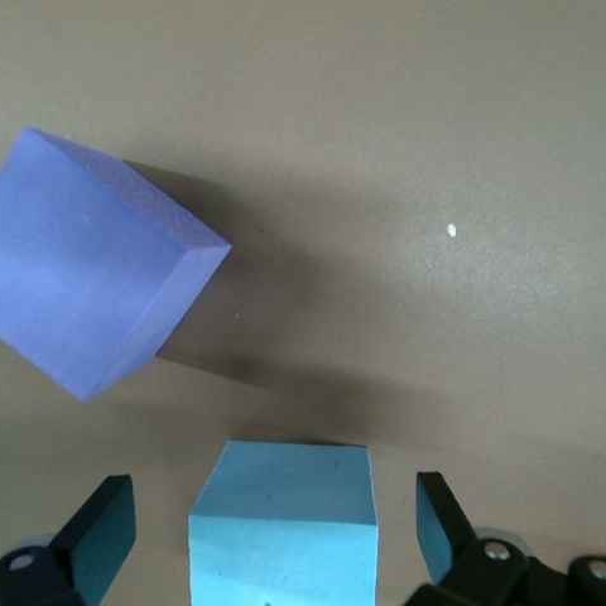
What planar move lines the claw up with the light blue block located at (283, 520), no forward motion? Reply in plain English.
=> The move is 0.003 m right and 0.009 m down.
